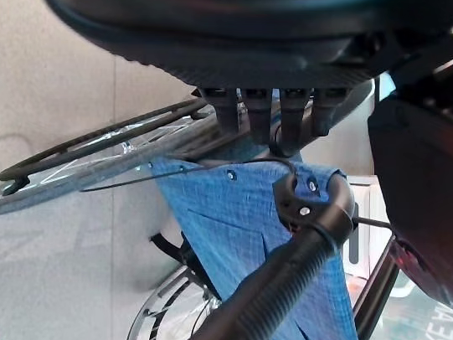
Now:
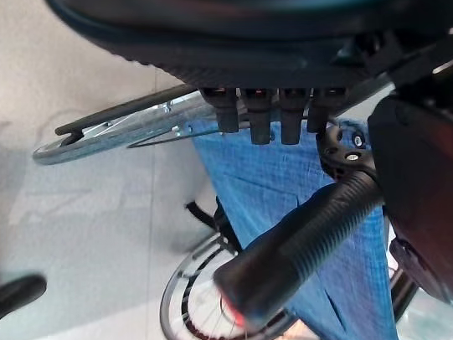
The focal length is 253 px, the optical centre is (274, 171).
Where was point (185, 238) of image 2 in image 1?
[150, 273]
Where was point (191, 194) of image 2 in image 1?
[155, 226]
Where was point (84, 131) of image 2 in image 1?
[29, 176]
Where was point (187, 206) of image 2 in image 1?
[151, 239]
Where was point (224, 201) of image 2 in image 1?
[190, 236]
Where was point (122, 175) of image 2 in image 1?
[78, 212]
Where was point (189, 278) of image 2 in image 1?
[156, 316]
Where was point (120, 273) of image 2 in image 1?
[79, 318]
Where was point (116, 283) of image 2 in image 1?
[75, 330]
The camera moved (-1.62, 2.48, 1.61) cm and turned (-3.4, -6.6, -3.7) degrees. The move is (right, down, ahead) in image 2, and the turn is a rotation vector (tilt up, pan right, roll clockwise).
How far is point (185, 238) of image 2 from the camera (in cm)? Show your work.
In image 1: (150, 273)
Lens distortion: small
With the camera's turn undone = (150, 273) rotated by (3.4, 6.6, 3.7) degrees = (181, 245)
Disparity in y = 245 - 238 = 7 px, too small to triangulate
Depth ~ 89.8 cm
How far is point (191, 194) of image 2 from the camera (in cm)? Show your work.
In image 1: (155, 226)
Lens distortion: small
With the camera's turn undone = (155, 226) rotated by (3.4, 6.6, 3.7) degrees = (187, 202)
Disparity in y = 202 - 194 = 8 px, too small to triangulate
Depth ~ 89.6 cm
